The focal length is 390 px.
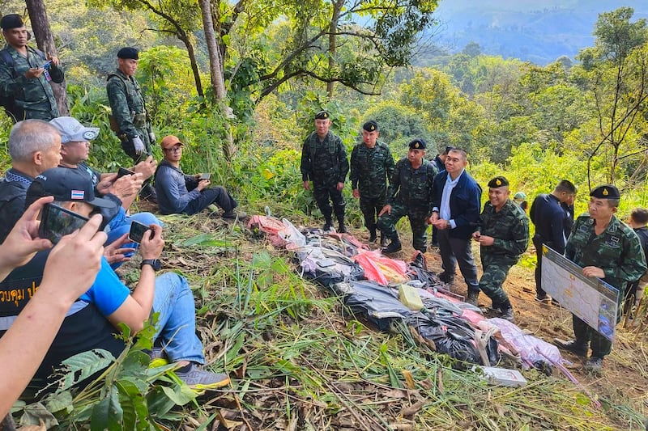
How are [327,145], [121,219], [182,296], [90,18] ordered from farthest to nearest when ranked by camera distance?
[90,18] → [327,145] → [121,219] → [182,296]

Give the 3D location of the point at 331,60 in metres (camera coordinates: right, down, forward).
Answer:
(0.15, -3.10, 7.68)

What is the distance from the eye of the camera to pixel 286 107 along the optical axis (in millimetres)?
15039

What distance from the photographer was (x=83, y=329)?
1499mm

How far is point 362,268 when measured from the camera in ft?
12.8

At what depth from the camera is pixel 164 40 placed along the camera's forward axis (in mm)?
22094

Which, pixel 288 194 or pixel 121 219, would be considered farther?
pixel 288 194

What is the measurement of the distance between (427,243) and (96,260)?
5.26 metres

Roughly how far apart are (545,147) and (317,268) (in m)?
18.9

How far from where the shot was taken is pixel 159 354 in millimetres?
1877

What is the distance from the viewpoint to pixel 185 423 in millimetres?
1647

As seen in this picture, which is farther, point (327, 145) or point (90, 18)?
point (90, 18)

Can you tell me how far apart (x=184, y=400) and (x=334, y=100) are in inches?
237

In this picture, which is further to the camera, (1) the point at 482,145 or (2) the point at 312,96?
(1) the point at 482,145

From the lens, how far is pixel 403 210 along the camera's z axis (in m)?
5.12

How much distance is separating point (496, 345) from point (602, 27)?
19664 mm

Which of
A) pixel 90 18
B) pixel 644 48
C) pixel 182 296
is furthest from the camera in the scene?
pixel 90 18

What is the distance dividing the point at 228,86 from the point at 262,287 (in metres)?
4.40

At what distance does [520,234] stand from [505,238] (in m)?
0.14

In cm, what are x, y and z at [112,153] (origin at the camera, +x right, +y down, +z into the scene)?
(-271, -80, 495)

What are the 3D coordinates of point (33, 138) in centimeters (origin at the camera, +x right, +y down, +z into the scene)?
(-171, -45, 226)

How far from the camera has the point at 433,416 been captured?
2.08 meters

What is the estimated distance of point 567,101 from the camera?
20.4 m
